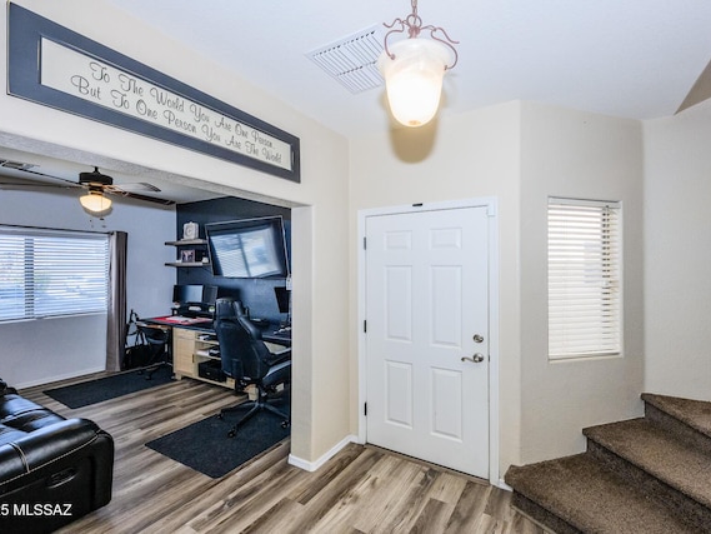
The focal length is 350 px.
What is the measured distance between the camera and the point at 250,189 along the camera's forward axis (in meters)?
2.06

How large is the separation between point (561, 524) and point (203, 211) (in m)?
5.37

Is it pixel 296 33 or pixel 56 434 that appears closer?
pixel 296 33

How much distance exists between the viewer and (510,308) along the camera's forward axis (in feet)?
7.55

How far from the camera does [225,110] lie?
1906mm

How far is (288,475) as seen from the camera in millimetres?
2524

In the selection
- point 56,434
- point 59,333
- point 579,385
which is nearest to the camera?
point 56,434

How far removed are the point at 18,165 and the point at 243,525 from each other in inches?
150

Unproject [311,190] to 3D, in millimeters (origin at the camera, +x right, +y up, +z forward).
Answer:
(-317, 557, 2556)

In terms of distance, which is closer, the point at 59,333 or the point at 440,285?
the point at 440,285

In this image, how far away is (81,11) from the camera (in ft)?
4.45

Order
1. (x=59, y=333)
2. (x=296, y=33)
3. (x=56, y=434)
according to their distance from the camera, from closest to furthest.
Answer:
1. (x=296, y=33)
2. (x=56, y=434)
3. (x=59, y=333)

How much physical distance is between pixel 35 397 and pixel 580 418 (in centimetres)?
557

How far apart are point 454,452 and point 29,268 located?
5.38 meters

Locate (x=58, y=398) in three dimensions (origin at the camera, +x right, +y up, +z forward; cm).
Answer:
(-341, -150, 407)

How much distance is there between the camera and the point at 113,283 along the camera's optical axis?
499cm

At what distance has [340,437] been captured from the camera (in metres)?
2.88

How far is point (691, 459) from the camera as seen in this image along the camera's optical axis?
6.60 ft

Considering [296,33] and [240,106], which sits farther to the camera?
[240,106]

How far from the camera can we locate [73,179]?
4.17 m

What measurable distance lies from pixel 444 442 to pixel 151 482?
208cm

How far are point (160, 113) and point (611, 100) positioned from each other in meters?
2.67

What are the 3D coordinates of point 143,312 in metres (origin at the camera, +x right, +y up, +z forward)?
(-3.26, -0.69, 5.43)
